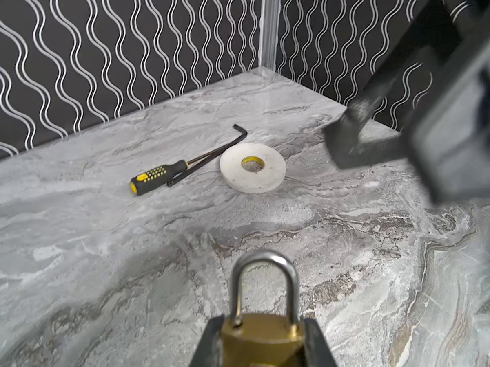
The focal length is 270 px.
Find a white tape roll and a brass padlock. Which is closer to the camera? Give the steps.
White tape roll: at (250, 162), depth ≈ 50.4 cm
Brass padlock: at (261, 338), depth ≈ 8.0 cm
Comparison: 8.0 < 50.4
Closer to the camera: brass padlock
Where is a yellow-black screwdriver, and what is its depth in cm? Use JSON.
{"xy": [166, 174], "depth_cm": 43.8}
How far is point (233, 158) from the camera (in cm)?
49.6
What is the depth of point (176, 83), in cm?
67.9
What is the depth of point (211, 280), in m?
0.343
